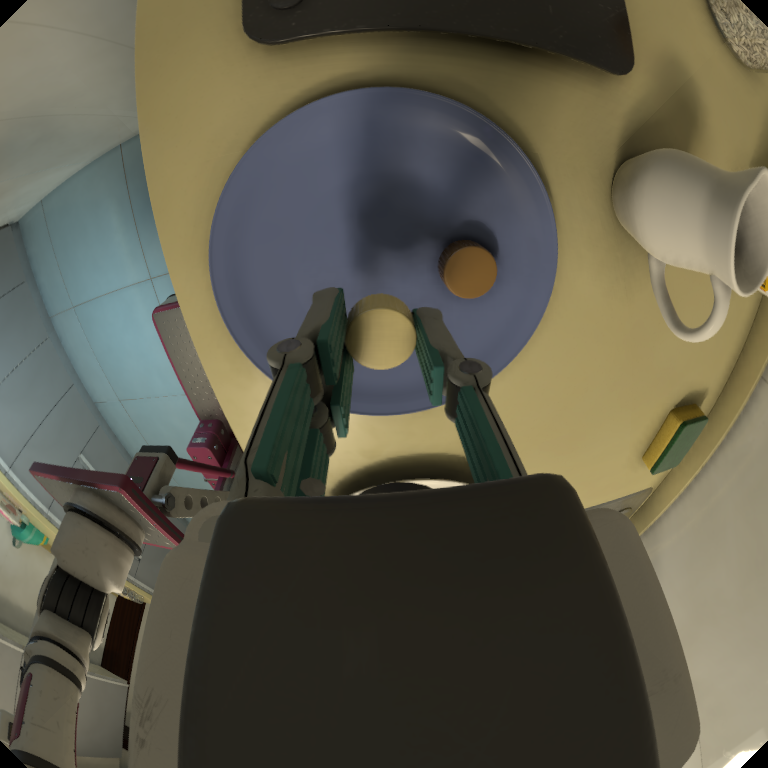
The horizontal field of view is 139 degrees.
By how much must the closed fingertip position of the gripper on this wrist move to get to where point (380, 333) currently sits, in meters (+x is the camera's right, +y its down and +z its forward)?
(-0.001, -0.006, -0.001)

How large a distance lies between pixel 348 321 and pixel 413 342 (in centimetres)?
2.9

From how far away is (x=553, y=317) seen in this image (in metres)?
0.199

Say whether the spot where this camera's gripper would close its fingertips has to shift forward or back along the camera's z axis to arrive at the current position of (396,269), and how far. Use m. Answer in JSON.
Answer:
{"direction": "forward", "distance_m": 0.039}

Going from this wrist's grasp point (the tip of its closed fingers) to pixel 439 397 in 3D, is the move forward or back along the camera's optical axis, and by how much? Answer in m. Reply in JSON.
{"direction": "back", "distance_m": 0.021}

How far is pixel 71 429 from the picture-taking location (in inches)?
43.57

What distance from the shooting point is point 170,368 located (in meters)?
1.261

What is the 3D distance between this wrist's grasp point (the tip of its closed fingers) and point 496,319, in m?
0.095

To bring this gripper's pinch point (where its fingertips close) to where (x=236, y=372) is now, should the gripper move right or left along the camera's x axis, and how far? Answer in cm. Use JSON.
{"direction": "left", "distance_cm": 10.8}

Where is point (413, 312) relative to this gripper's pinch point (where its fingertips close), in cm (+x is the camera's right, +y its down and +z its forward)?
(1.4, -1.7, 0.7)

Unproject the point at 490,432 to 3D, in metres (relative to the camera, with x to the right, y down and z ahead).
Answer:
(0.027, 0.013, 0.078)

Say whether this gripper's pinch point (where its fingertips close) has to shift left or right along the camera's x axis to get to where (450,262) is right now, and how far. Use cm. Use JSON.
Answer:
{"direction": "right", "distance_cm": 3.5}

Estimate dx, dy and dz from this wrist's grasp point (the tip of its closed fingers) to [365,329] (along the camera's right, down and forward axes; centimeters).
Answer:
(-0.7, -0.7, -0.3)

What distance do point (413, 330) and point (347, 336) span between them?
0.091 ft

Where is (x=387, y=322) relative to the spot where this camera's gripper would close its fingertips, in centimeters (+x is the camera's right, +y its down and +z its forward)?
(0.2, -1.0, -0.4)

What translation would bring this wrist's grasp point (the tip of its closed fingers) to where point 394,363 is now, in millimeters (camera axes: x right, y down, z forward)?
(5, 6, 8)

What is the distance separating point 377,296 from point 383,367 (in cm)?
3.2

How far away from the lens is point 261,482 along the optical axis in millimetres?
58

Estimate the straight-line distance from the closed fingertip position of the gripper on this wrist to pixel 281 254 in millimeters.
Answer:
85

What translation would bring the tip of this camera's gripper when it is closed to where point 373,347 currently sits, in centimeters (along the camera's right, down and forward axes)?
(-0.4, 0.0, 0.3)
